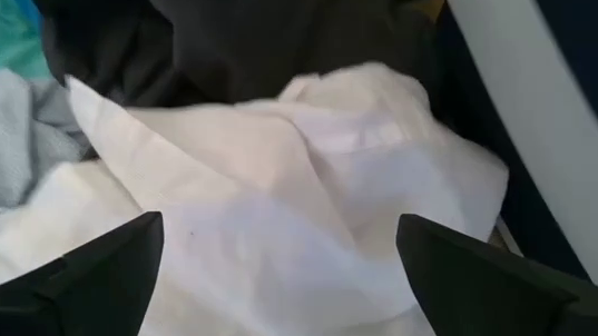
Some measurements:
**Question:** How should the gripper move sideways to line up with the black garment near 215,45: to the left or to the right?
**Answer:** left

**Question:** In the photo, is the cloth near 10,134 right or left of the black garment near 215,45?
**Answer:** left

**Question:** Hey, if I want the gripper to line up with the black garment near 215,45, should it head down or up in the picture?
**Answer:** up

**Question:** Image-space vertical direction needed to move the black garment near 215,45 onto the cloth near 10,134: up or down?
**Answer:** down

